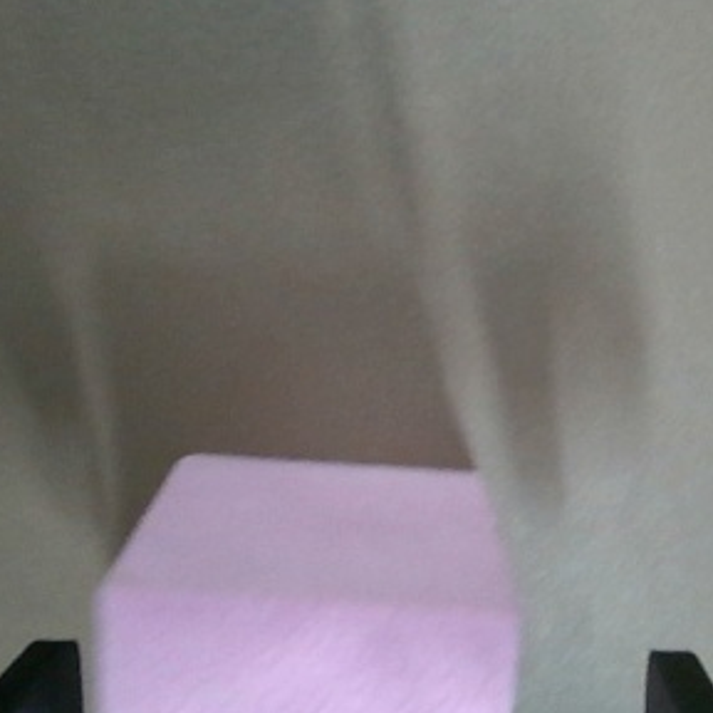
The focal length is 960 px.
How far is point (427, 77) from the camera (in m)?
0.179
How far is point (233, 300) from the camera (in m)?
0.187
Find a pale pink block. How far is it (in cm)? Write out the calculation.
Pixel: (305, 667)
Edge pixels: (97, 688), (511, 688)
Size in the image = 511 − 97 = 414 px
True size ≈ 5.3 cm
Depth = focal length × true size / size in the image = 960 × 5.3 / 414 = 12.3 cm
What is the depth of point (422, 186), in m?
0.184
